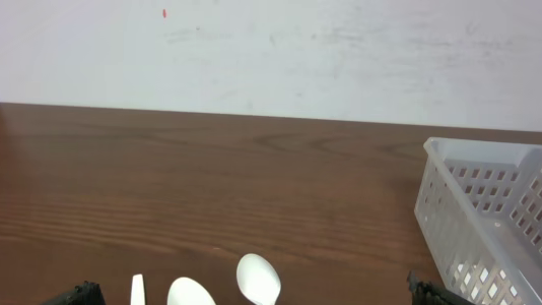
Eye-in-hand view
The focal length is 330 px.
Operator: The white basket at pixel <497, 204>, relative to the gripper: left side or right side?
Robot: right
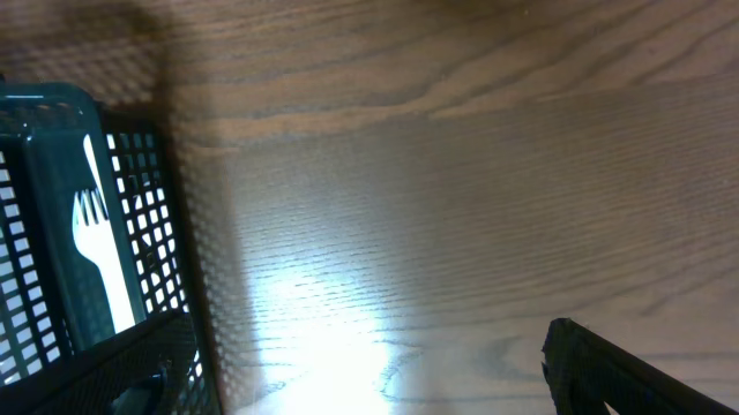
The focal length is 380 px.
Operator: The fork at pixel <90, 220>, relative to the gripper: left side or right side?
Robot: left
